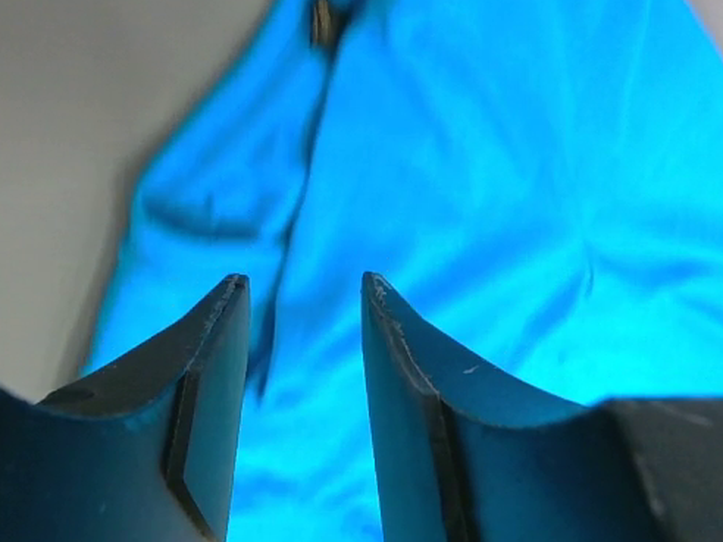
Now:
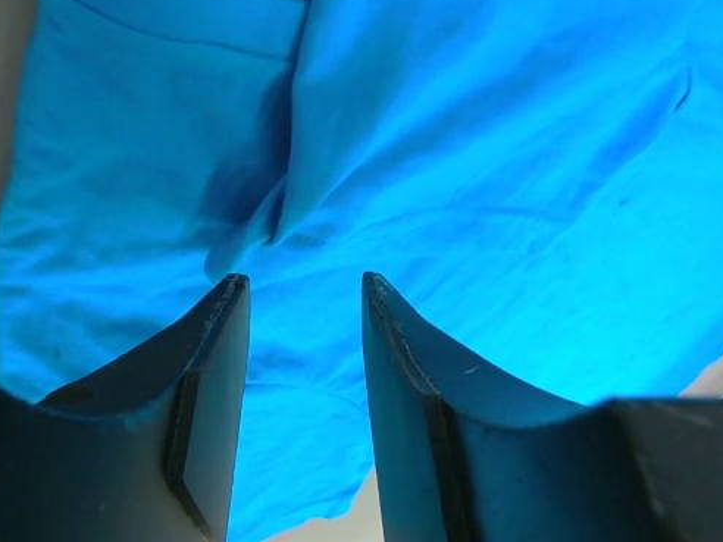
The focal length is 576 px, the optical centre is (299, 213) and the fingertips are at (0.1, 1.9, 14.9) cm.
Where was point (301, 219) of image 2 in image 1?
[282, 380]
